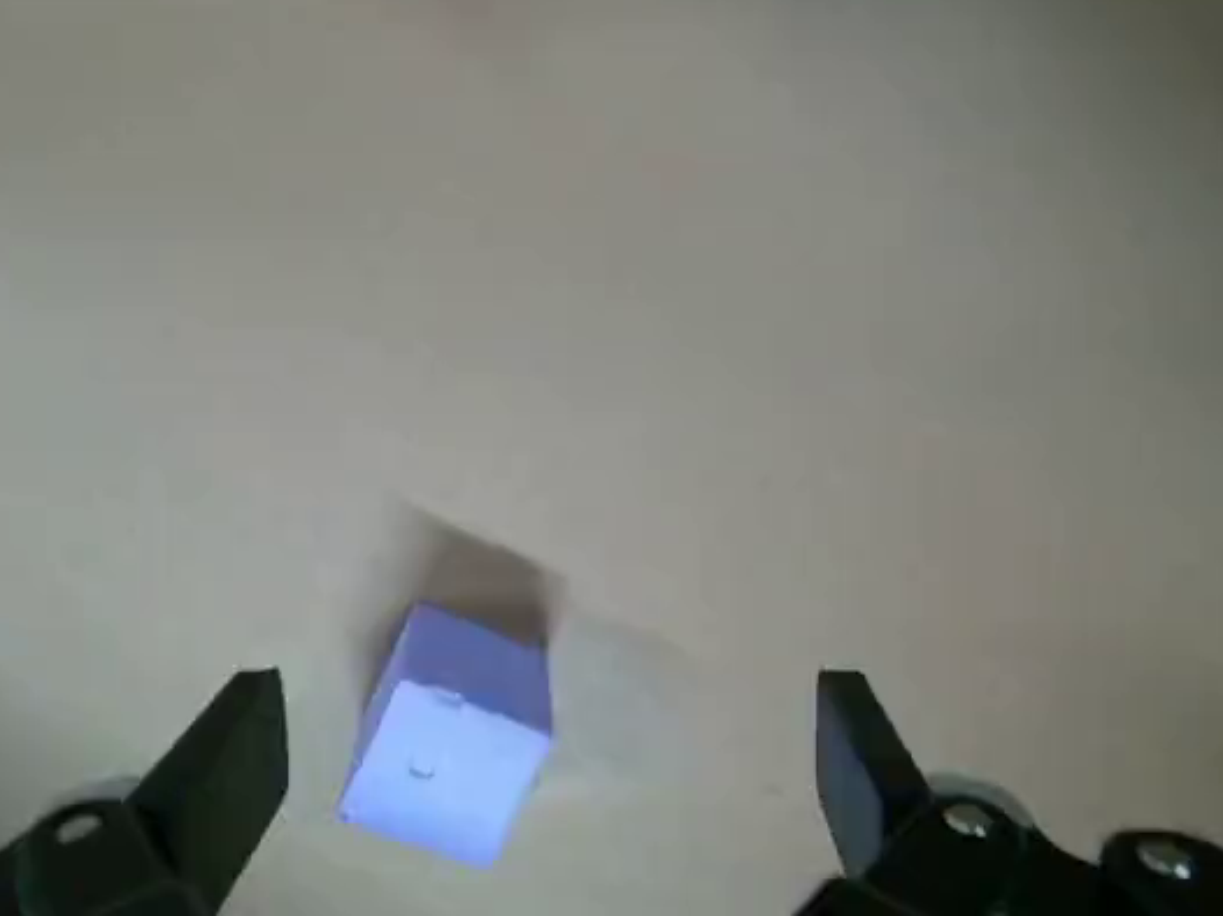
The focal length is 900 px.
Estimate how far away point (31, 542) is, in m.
0.347
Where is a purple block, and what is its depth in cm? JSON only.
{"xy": [456, 724], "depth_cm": 30.0}
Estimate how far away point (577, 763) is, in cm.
38.8
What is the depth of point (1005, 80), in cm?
35.1
